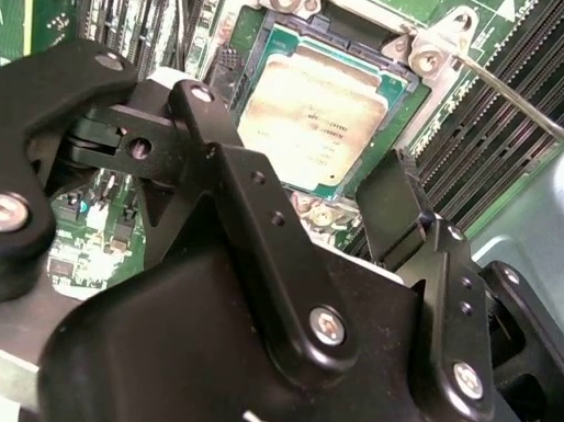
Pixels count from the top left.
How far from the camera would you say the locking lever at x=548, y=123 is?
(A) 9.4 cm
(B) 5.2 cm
A
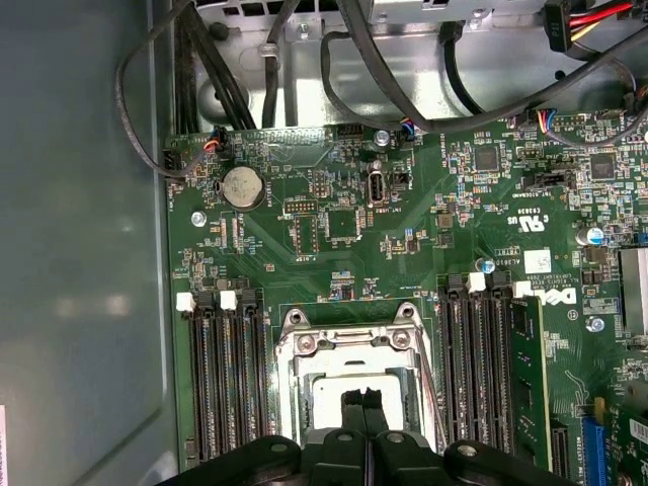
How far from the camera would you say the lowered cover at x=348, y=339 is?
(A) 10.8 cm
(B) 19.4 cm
B
